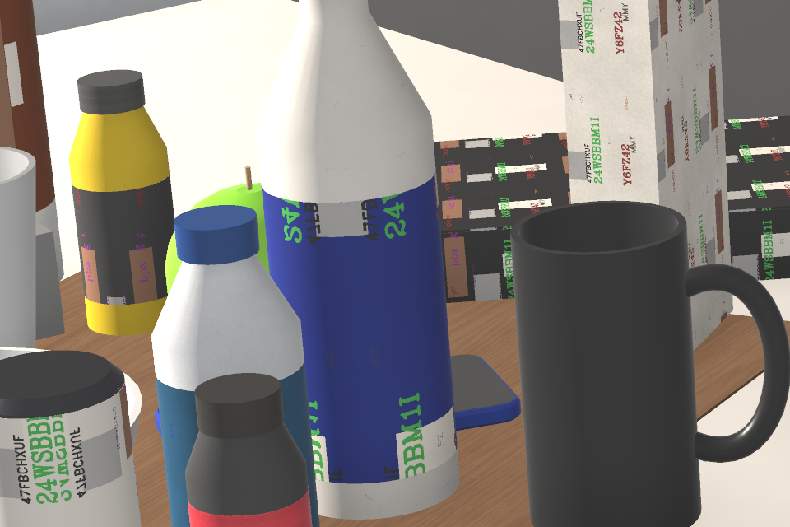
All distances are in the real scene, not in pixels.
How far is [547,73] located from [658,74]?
592mm

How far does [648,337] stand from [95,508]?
0.818ft

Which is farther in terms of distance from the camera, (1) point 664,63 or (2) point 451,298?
(2) point 451,298

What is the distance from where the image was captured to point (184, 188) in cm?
168.5

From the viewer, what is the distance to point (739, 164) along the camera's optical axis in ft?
5.00

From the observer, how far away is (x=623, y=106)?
1319 mm

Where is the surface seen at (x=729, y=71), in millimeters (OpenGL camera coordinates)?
(185, 106, -1752)

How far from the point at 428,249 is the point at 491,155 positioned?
0.36 meters

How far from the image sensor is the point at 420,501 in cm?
123.1

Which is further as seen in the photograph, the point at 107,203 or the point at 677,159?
the point at 107,203

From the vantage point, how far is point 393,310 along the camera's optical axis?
3.951 ft

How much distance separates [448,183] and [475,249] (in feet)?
0.26

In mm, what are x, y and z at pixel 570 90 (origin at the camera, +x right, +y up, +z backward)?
(74, 73, -1327)

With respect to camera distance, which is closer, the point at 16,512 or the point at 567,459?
the point at 16,512

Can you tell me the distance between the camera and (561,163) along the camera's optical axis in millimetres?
1547

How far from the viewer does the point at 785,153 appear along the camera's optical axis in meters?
1.53

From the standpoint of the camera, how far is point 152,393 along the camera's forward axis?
1.38 metres
